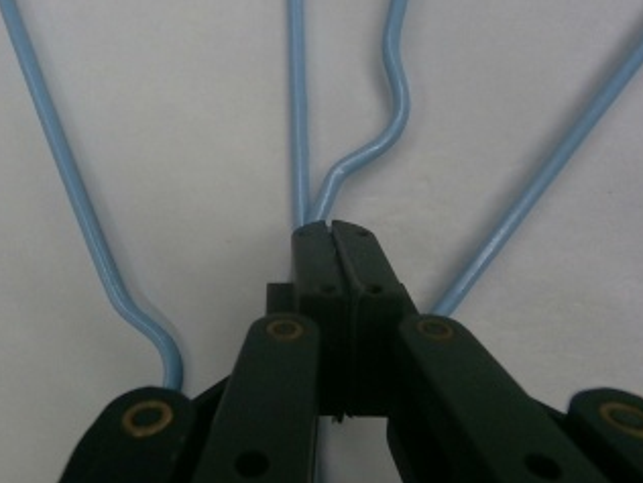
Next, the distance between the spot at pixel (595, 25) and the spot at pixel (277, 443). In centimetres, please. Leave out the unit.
13.0

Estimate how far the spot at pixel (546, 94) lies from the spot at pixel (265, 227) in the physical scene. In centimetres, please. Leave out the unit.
8.1

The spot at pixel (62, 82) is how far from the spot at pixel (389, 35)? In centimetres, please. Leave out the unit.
9.8

